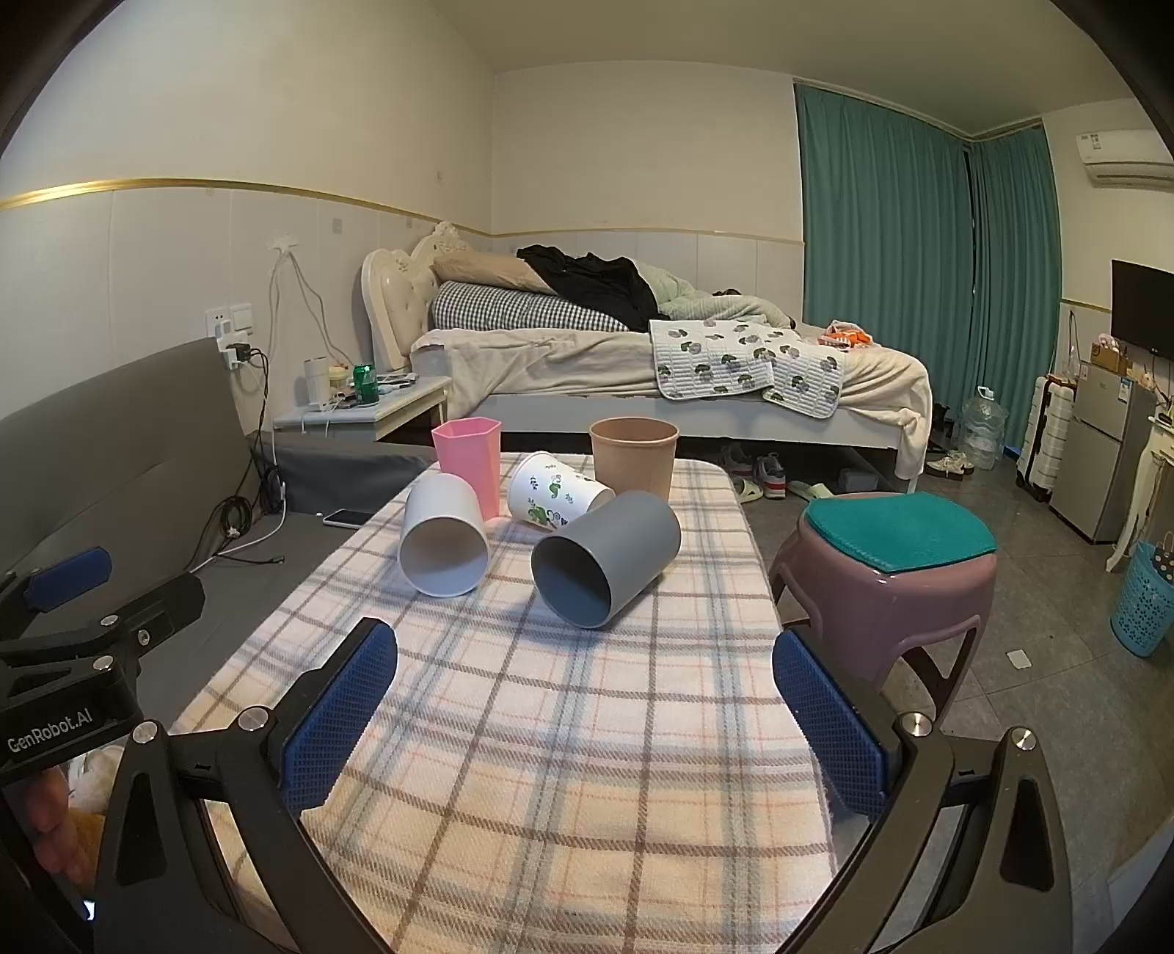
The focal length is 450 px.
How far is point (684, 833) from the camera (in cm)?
16.4
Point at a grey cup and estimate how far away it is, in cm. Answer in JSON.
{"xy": [593, 544], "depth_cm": 28.4}
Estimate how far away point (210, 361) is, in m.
0.74
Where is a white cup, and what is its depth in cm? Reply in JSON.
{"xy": [442, 541], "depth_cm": 36.2}
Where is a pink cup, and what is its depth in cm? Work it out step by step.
Location: (467, 445)
Edge pixels: (440, 467), (499, 468)
Apparent size = √((499 − 440)² + (468 − 467)²) = 59 px
Real size ≈ 5.9 cm
Depth = focal length × real size / apparent size = 450 × 5.9 / 59 = 45.0 cm
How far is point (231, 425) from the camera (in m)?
0.79
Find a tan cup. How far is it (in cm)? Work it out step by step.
Location: (633, 452)
Edge pixels: (592, 450), (673, 461)
Apparent size = √((673 − 592)² + (461 − 450)²) = 82 px
Real size ≈ 7.7 cm
Depth = focal length × real size / apparent size = 450 × 7.7 / 82 = 42.3 cm
